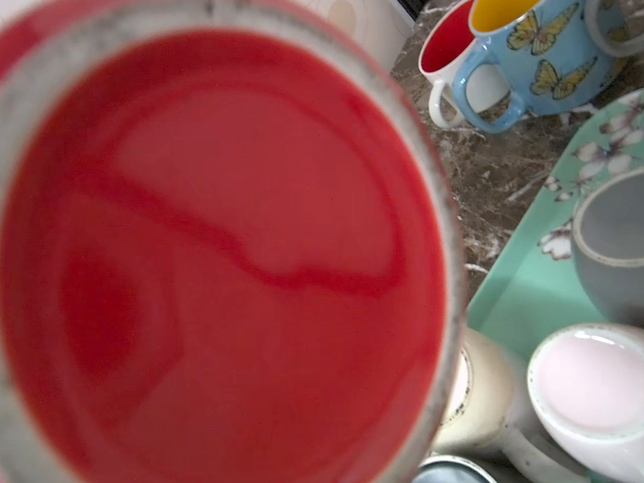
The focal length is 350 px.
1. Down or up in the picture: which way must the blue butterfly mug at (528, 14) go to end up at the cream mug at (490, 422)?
Down.
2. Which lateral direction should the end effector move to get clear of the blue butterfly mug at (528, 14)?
Left.
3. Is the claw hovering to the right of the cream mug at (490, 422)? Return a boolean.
False
